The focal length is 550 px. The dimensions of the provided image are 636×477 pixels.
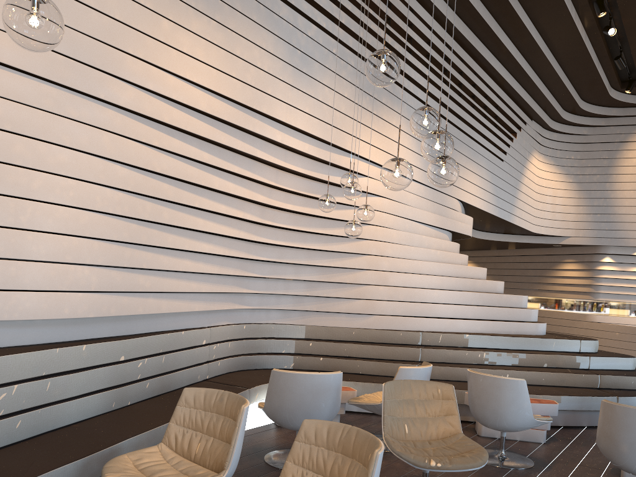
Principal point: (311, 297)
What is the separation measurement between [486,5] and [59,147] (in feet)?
22.8

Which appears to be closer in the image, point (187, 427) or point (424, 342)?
point (187, 427)

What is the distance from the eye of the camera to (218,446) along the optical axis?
3.03 metres

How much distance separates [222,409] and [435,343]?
4148 millimetres

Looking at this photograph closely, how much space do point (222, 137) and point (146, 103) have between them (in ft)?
2.64

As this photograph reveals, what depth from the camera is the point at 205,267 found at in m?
4.98

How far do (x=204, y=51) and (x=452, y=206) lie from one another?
523 centimetres

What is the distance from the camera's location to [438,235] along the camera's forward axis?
8.03 meters

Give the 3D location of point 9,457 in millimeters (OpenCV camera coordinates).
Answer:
(-1629, 861, 2954)

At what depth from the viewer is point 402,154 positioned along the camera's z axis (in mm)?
6997

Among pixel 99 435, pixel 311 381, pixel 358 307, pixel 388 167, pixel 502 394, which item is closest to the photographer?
pixel 388 167

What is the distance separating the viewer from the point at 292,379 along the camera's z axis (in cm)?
403

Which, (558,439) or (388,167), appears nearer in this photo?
(388,167)

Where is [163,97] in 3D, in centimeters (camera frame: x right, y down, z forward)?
(-109, -147, 403)

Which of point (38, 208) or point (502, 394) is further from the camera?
point (502, 394)

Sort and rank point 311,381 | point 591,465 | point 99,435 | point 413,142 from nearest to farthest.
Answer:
1. point 99,435
2. point 311,381
3. point 591,465
4. point 413,142

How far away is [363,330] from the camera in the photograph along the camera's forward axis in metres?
6.64

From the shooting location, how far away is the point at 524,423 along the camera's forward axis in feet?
14.7

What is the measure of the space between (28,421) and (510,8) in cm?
822

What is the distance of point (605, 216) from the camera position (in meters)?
12.5

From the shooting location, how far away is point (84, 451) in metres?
3.13

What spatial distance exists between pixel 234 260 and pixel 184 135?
1.53 metres

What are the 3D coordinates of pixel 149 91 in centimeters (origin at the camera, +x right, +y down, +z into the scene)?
(-116, -148, 392)
